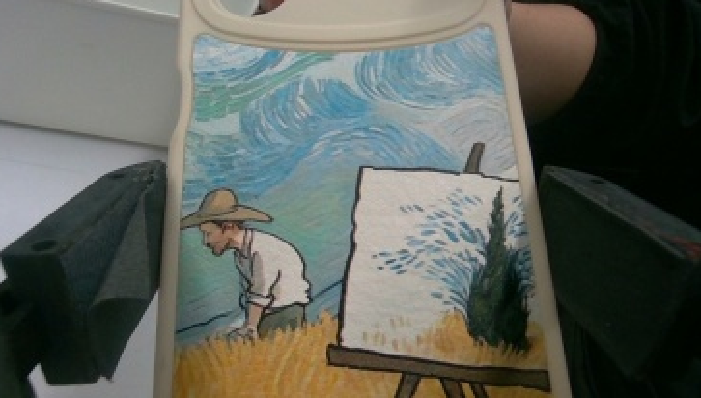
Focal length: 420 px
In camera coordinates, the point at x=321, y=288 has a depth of 3 inches.
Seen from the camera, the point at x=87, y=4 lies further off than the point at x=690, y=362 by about 6 inches.
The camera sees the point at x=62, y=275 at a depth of 2 inches.
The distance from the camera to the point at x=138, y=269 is 3 inches.
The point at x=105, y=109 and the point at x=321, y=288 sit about 10 inches from each other.
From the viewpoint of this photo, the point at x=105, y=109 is 10 inches away.
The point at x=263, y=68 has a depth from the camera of 4 inches.
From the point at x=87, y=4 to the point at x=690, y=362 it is 11 inches.
